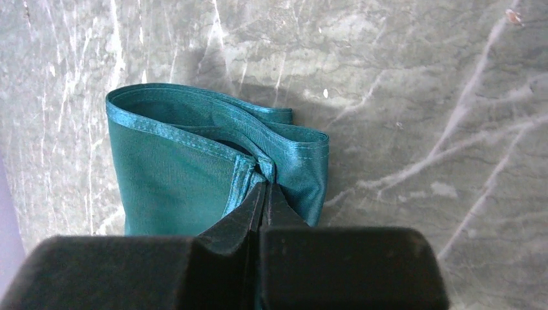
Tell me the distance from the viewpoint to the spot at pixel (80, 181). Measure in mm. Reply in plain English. Maybe 319 millimetres.
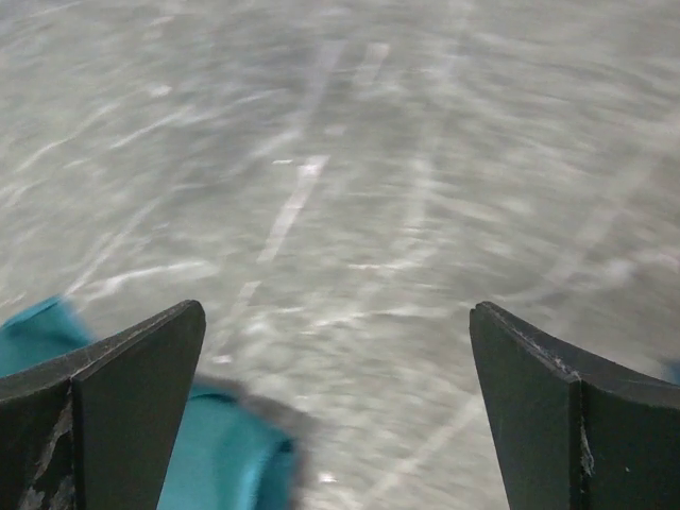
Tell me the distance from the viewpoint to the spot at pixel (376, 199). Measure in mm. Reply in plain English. Maybe 352 millimetres.
